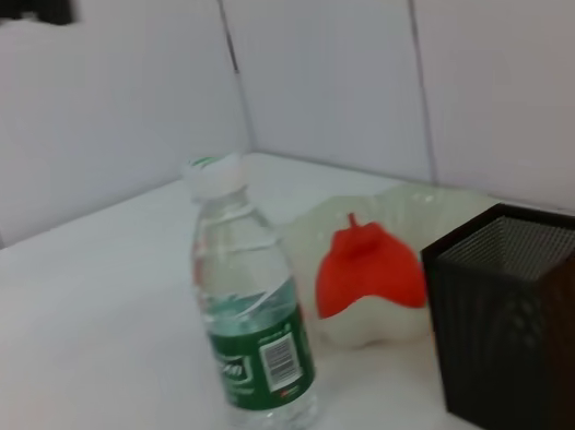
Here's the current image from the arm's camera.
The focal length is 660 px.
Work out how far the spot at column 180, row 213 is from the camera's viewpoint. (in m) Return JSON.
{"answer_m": 0.870}
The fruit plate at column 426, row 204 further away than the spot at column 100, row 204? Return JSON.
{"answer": false}
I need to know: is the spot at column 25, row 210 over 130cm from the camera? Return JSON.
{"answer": false}
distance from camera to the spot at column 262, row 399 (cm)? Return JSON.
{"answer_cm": 39.9}
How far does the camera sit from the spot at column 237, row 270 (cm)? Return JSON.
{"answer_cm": 38.0}
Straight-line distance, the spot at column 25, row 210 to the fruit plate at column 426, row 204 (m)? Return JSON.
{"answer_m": 0.577}
